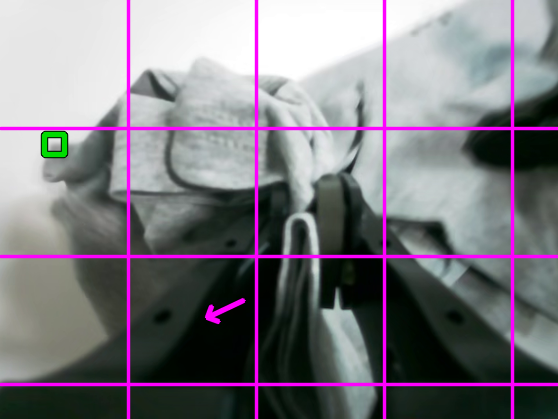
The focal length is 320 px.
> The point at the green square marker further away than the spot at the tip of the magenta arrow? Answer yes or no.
yes
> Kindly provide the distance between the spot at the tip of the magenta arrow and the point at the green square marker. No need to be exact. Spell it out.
twenty centimetres
